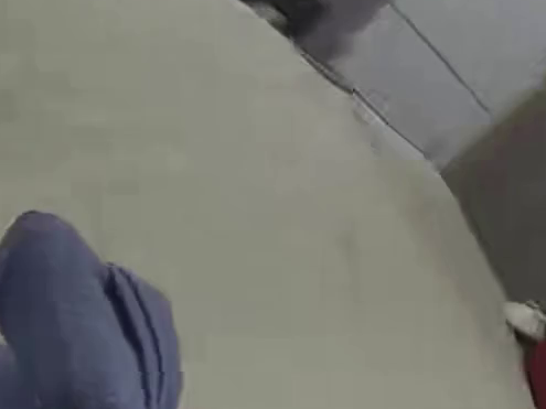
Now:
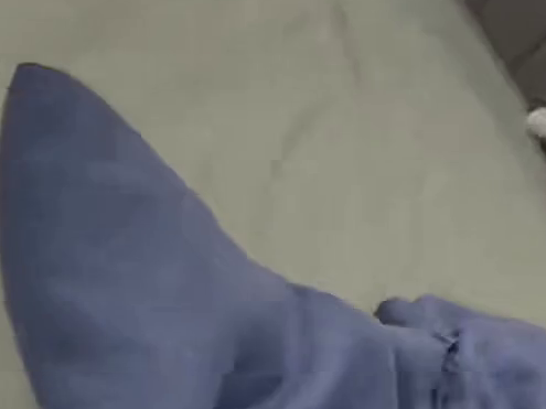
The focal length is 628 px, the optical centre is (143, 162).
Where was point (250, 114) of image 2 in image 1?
[273, 322]
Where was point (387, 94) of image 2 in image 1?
[380, 300]
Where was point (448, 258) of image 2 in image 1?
out of view
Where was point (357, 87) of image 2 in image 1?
[356, 296]
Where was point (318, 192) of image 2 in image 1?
[317, 385]
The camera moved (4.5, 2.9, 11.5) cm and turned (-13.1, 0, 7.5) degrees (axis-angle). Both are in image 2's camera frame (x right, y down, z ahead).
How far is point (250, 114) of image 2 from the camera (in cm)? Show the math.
Same point in image 1: (273, 322)
Lens distortion: too large to triangulate
Depth by eye ≈ 35.4 cm
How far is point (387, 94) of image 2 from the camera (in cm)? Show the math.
Same point in image 1: (380, 300)
Lens distortion: too large to triangulate
Depth by eye ≈ 53.1 cm
